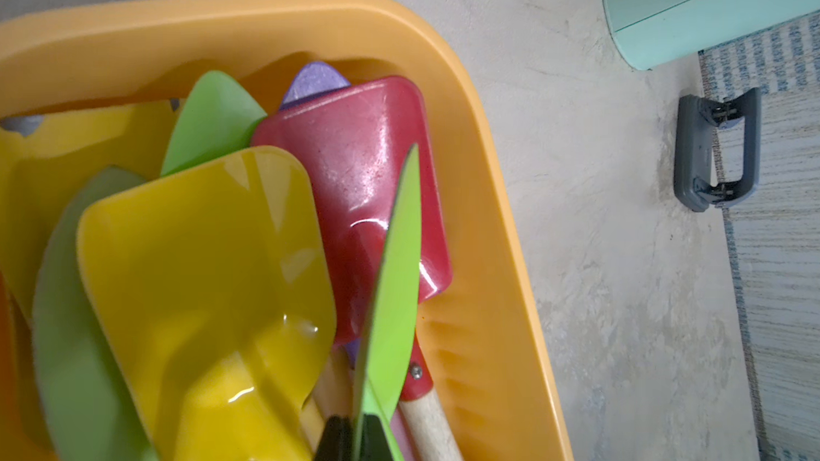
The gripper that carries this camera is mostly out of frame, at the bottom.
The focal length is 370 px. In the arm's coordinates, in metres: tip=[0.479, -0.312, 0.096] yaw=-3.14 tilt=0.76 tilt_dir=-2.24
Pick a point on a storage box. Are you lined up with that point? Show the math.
Storage box: at (512, 270)
Going straight down, the gripper lands at: (272, 369)
Gap right in the picture ≈ 0.074 m
Gap up in the picture ≈ 0.039 m
Picture right, in the arm's axes = (cos(yaw), sin(yaw)) = (cos(-3.14), sin(-3.14)) = (-1.000, -0.002)
Picture up, in the arm's axes = (-sin(yaw), cos(yaw)) = (0.002, -1.000)
Move = gap right × picture right + gap up × picture up = 0.074 × (-1.000, -0.002) + 0.039 × (0.002, -1.000) = (-0.074, -0.039) m
Target = tip + move = (0.479, -0.312) + (-0.074, -0.039) = (0.405, -0.351) m
Distance to move = √((-0.074)² + (-0.039)²) = 0.084 m
Lined up (within 0.02 m)? 0.084 ≥ 0.02, so no
